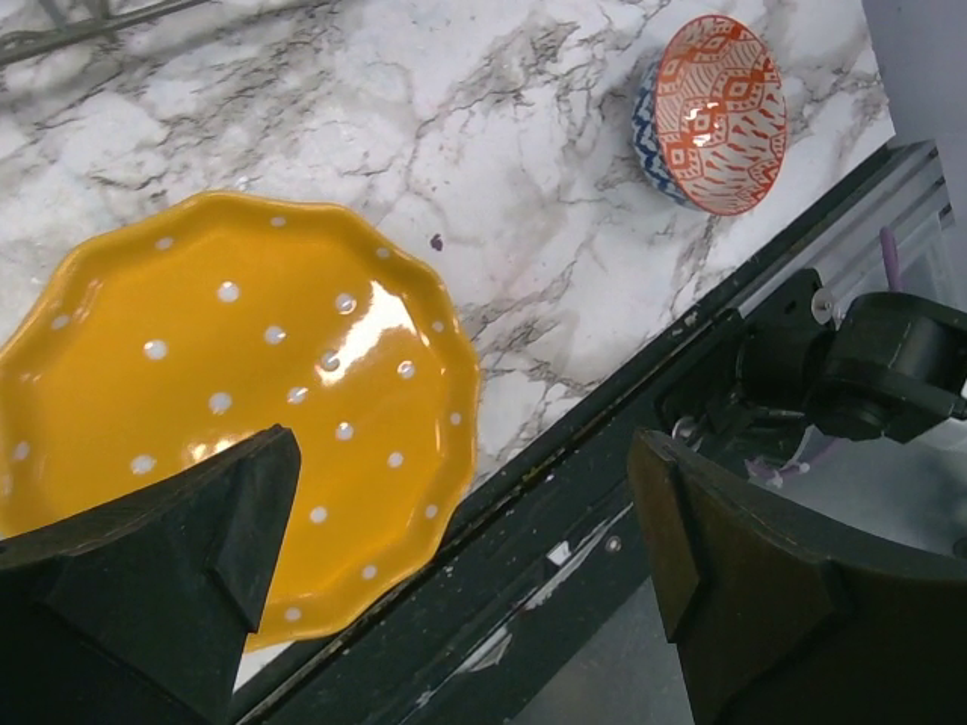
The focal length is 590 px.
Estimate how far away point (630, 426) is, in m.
0.426
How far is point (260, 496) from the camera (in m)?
0.128
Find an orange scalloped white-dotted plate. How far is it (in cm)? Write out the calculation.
Location: (222, 317)
Endpoints: (36, 307), (458, 502)
Span in pixels = √((458 − 36)² + (502 − 307)²) = 465 px
Physical span ≈ 19.1 cm
Depth = focal length × physical span ÷ span in pixels = 590 × 19.1 ÷ 465 = 24.2 cm
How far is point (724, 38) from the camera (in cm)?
36.8
